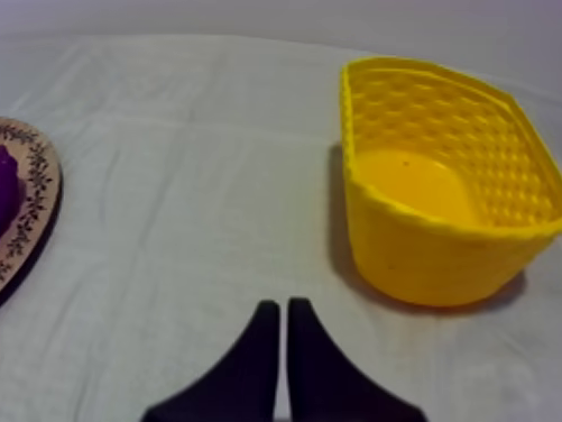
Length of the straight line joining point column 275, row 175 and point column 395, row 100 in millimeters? 138
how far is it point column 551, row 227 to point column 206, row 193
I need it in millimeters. 272
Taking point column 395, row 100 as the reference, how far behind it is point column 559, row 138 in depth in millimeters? 121
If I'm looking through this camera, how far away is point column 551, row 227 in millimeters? 239
